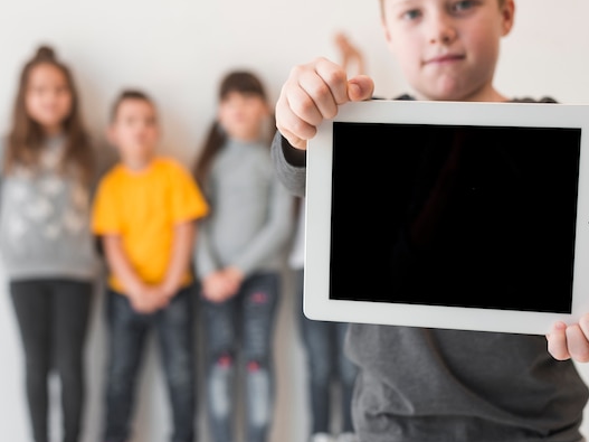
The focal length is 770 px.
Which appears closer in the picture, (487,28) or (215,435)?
(487,28)

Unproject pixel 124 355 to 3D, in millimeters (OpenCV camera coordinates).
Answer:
(-501, 396, 2277)

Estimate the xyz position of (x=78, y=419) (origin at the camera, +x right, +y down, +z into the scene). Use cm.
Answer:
(-62, 57, 222)

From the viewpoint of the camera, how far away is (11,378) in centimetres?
238

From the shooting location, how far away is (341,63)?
2283mm

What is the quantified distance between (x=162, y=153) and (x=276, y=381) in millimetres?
785

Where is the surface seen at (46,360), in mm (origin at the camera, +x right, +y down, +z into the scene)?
(-709, 399, 2207)

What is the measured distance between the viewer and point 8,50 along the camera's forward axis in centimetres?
235

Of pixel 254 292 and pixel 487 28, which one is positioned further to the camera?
pixel 254 292

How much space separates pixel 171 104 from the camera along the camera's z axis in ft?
7.76

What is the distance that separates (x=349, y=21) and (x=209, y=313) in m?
0.96

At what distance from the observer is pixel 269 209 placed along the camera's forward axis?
2.30 meters

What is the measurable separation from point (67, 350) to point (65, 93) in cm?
75

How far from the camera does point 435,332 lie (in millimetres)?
875

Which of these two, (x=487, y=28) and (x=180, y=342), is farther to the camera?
(x=180, y=342)

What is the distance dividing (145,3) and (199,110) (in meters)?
0.36

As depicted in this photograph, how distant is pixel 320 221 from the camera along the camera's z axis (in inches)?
30.4

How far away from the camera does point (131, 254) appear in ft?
7.44

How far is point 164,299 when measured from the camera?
223 centimetres

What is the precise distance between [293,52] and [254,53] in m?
0.12

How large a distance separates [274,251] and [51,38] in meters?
0.94
